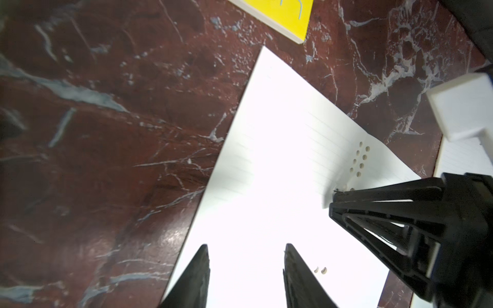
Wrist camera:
The planar move that aligns the end effector with the notebook seen at (296, 152) is 46 mm right and 18 mm up.
For the fingertips to be even with the notebook seen at (296, 152), the arm must advance 77 mm.
